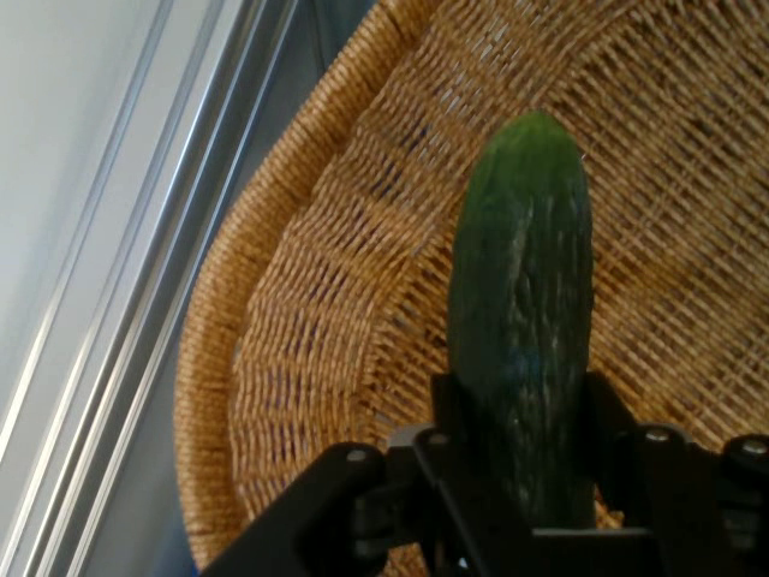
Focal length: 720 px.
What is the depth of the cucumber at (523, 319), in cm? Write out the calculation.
Real size ≈ 3.2 cm
Edges: (448, 320), (590, 319)
Size in pixels = √((590 − 448)² + (320 − 319)²) = 142 px
Depth = focal length × real size ÷ size in pixels = 720 × 3.2 ÷ 142 = 16.2 cm
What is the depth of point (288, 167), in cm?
26.0
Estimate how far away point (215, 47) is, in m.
0.367
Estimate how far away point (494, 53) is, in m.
0.269
